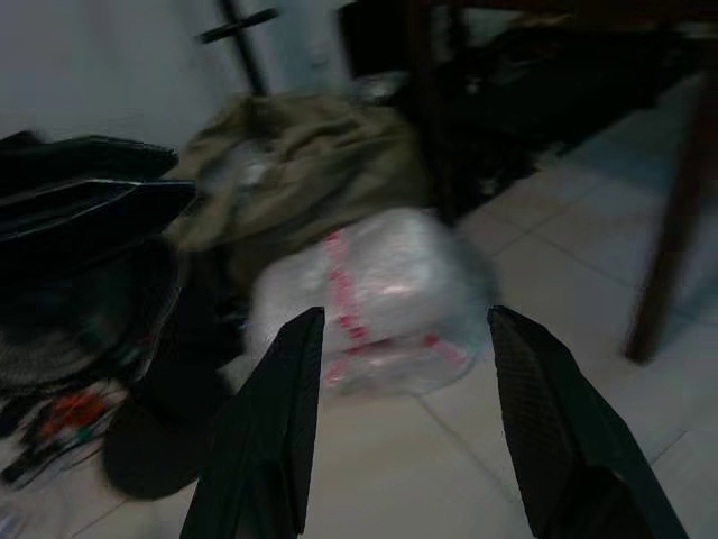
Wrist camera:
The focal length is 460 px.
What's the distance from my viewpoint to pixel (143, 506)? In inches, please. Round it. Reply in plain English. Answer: The depth of pixel (143, 506) is 35 in.
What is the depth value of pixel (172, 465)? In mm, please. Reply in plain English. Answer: The camera is separated from pixel (172, 465) by 918 mm.
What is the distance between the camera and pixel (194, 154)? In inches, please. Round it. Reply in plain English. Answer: The depth of pixel (194, 154) is 41 in.
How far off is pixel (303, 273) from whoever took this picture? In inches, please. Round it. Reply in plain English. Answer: The range from the camera to pixel (303, 273) is 36 in.
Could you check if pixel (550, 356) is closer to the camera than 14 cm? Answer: Yep.
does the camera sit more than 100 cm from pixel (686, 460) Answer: Nope.
